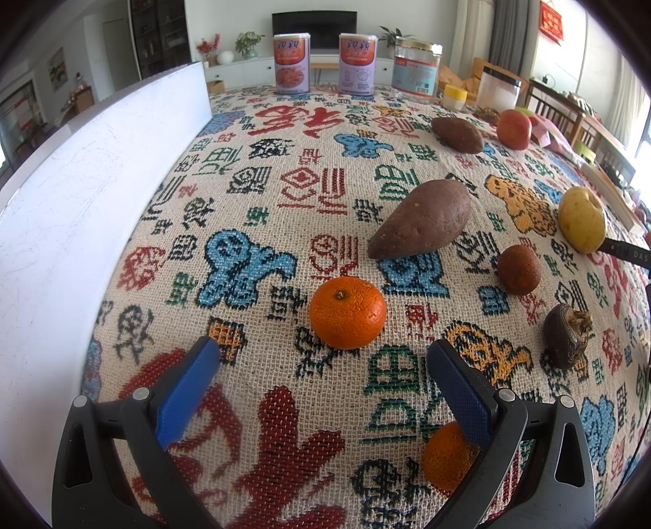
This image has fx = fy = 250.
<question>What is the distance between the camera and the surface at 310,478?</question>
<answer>Roughly 3.1 in.</answer>
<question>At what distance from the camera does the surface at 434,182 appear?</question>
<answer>Roughly 5.4 in.</answer>
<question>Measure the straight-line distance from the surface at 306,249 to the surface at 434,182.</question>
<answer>Roughly 3.5 in.</answer>
